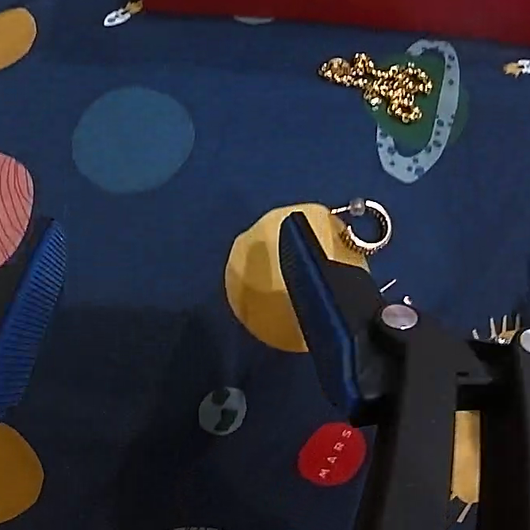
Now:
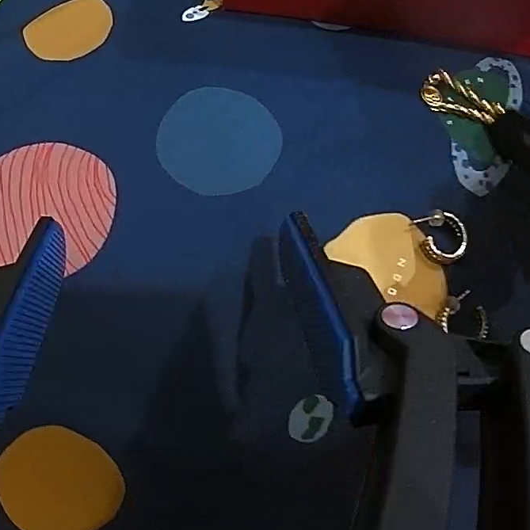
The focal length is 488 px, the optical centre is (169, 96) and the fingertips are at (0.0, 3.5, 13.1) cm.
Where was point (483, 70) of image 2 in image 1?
[415, 54]
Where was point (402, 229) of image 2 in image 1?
[320, 219]
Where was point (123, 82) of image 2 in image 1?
[43, 89]
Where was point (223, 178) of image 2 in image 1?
[134, 175]
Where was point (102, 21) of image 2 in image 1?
[27, 32]
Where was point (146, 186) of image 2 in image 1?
[61, 186]
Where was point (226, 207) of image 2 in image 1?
[137, 204]
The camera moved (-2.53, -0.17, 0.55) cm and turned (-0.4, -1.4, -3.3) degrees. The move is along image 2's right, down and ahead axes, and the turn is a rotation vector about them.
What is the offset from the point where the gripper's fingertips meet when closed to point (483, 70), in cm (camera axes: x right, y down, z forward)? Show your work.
Same point in image 1: (415, 54)
Lens distortion: too large to triangulate
Estimated depth: about 17.4 cm
Right of the camera: about 13.2 cm
Down from the camera: about -1.1 cm
From the fingertips = (right, down, depth) - fingertips = (13.2, -1.1, 17.4) - (0.0, 3.5, 13.1) = (13.2, -4.6, 4.3) cm
Between the fingers? no
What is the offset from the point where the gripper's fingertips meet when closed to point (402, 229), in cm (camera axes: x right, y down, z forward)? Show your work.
Same point in image 1: (320, 219)
Lens distortion: too large to triangulate
Estimated depth: about 13.8 cm
Right of the camera: about 7.4 cm
Down from the camera: about 4.2 cm
From the fingertips = (right, down, depth) - fingertips = (7.4, 4.2, 13.8) - (0.0, 3.5, 13.1) = (7.4, 0.7, 0.7) cm
Between the fingers? no
